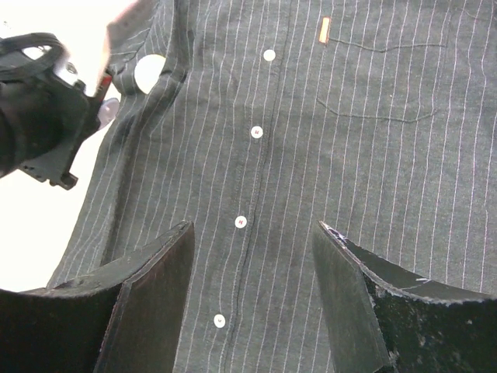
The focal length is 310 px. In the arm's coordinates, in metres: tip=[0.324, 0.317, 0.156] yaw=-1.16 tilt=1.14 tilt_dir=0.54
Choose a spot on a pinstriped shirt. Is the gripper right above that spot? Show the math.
Pinstriped shirt: at (269, 130)
Spot straight below the gripper: (292, 246)
Gap right in the picture ≈ -0.019 m
Gap up in the picture ≈ 0.113 m
Picture right, in the arm's axes = (cos(yaw), sin(yaw)) = (cos(-1.16), sin(-1.16)) = (0.399, -0.917)
Picture up, in the arm's axes = (-sin(yaw), cos(yaw)) = (0.917, 0.399)
Move = gap right · picture right + gap up · picture up = -0.019 · (0.399, -0.917) + 0.113 · (0.917, 0.399) = (0.096, 0.063) m
New position = tip + move = (0.324, 0.317) + (0.096, 0.063) = (0.420, 0.380) m
Distance to move = √(0.096² + 0.063²) = 0.115 m
Lined up (within 0.02 m)? 0.115 ≥ 0.02, so no
